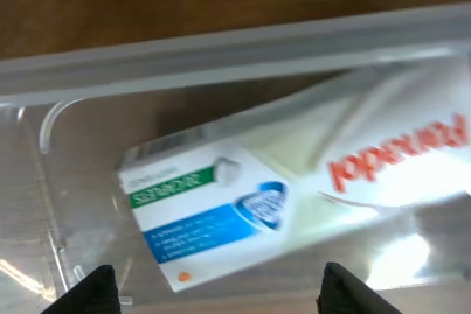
Input: I need to center on the box at [285, 174]. Shift left or right?
Output: right
Input: Looking down the gripper's axis, how far ahead of the tips is the box at [285, 174]? I need it in metres. A rough figure will do.
Output: 0.04
